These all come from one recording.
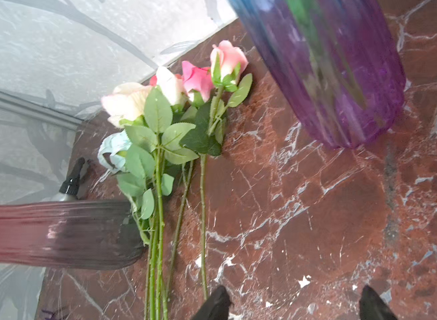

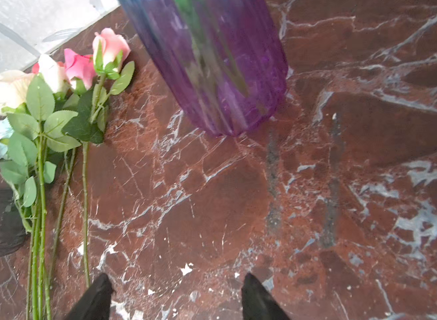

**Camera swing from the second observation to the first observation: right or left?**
left

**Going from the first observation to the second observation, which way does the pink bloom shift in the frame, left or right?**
left

